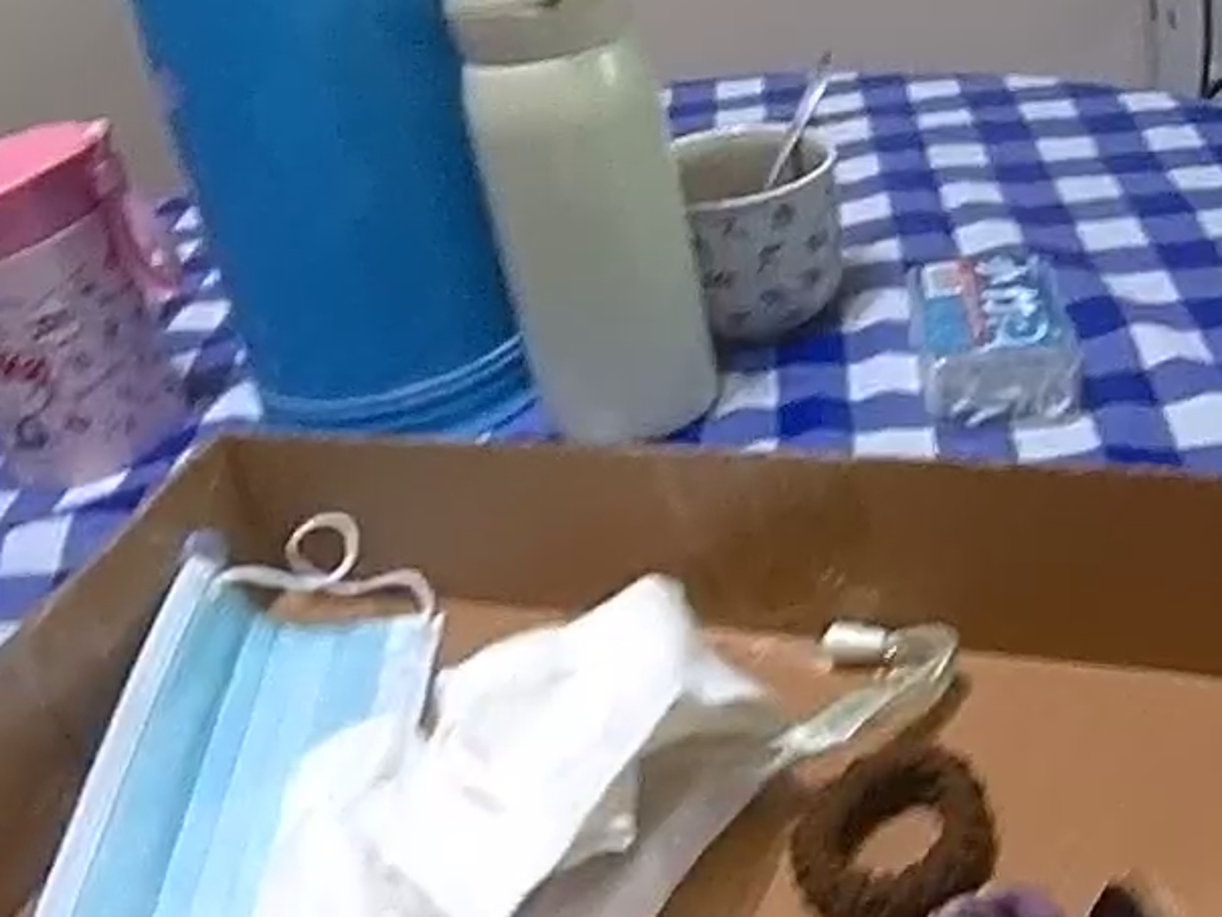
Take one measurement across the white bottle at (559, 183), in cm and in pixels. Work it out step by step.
Actual span ≈ 6.4 cm
Edges: (487, 199), (671, 160)
Span in pixels = sqrt((671 - 487)^2 + (199 - 160)^2) = 188 px
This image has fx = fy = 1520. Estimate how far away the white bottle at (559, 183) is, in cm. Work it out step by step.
Depth = focal length * actual span / span in pixels = 1520 * 6.4 / 188 = 51.7 cm
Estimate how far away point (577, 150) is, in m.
0.485
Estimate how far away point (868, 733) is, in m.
0.400
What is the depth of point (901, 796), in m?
0.372
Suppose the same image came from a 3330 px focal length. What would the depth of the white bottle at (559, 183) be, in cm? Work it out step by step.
Depth = focal length * actual span / span in pixels = 3330 * 6.4 / 188 = 113.4 cm
